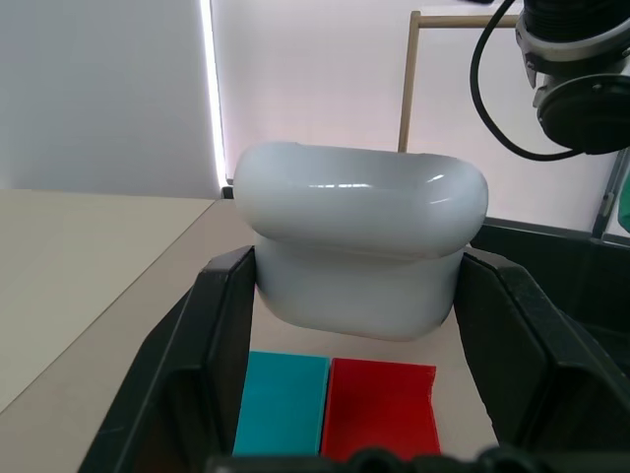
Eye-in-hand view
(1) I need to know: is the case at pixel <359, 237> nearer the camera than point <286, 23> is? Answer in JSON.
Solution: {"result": true}
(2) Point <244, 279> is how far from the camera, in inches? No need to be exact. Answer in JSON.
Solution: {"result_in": 4}
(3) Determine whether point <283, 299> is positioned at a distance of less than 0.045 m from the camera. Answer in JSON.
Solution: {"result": false}
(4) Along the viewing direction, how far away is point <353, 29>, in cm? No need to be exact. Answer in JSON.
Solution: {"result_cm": 76}
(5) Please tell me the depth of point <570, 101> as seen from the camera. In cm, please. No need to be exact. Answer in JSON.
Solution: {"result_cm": 24}
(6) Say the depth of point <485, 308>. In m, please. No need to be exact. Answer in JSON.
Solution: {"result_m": 0.08}
